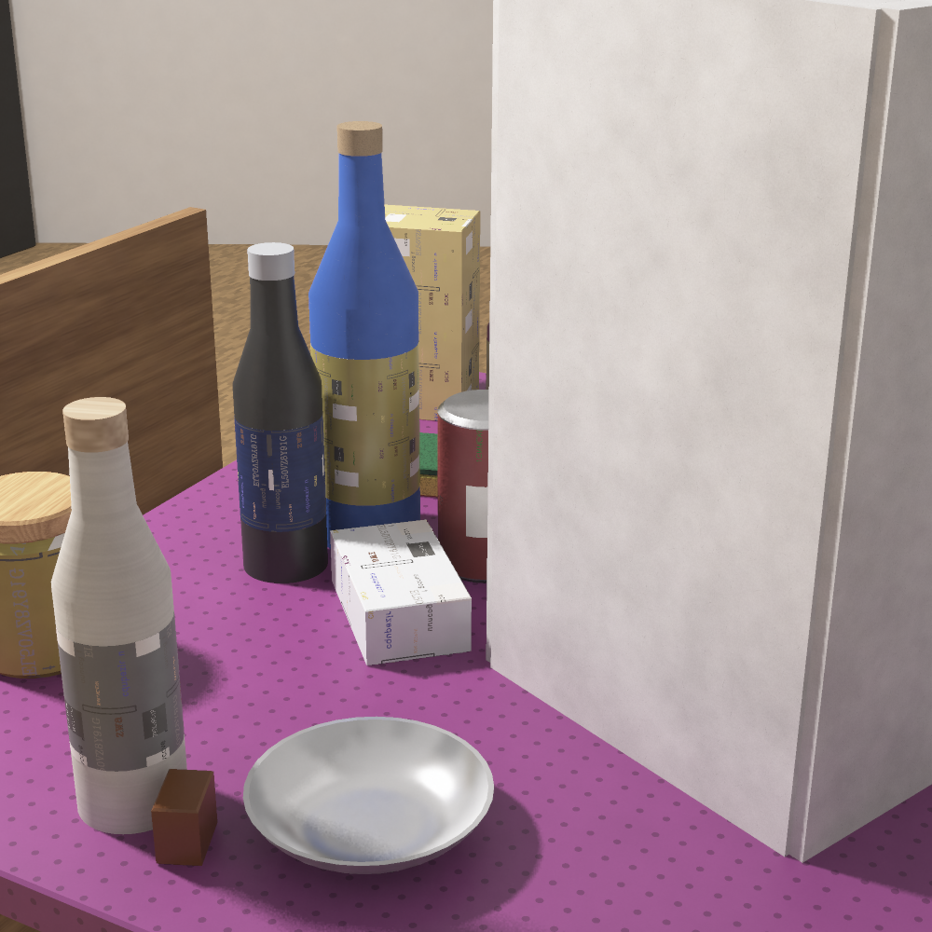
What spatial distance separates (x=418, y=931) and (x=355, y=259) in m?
0.47

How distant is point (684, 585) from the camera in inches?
32.06

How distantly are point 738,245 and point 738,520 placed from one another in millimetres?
138

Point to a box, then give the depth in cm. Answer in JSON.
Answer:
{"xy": [400, 592], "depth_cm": 98.3}

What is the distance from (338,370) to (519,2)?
1.097ft

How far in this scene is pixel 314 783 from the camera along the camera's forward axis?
852mm

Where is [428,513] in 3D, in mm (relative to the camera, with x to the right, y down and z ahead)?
(-29, 37, 1180)

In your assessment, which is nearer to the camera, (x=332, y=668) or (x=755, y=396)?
(x=755, y=396)

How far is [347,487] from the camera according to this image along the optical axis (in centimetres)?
109.6

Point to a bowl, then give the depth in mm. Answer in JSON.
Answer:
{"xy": [368, 794], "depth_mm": 848}

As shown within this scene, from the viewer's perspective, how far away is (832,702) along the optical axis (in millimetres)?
770

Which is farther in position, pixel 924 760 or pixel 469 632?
pixel 469 632

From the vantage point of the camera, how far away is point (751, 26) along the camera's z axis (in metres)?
0.69

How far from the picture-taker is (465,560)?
3.512 feet

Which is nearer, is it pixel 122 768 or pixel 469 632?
pixel 122 768

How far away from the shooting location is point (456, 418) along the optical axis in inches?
40.78

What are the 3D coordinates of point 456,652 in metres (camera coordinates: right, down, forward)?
(-0.006, 0.119, 0.991)

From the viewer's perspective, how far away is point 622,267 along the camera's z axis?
0.79m

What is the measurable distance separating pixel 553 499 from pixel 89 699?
0.911ft
